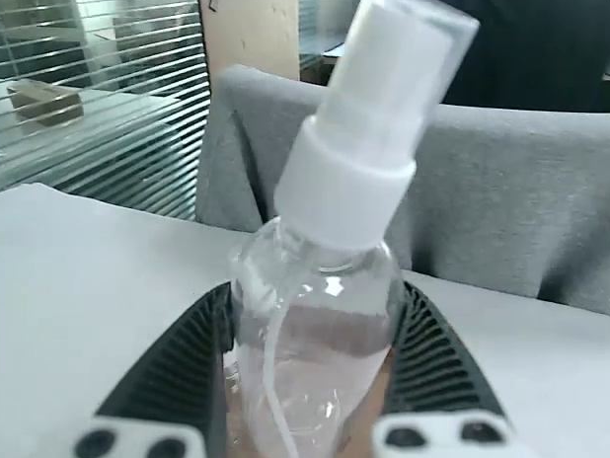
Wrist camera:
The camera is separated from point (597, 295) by 44.0 centimeters.
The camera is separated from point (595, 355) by 40.5 centimeters.
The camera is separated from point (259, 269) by 11.6 centimeters.
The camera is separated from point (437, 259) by 48.1 centimeters.
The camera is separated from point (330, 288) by 10.9 centimeters.
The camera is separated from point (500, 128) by 39.9 centimeters.
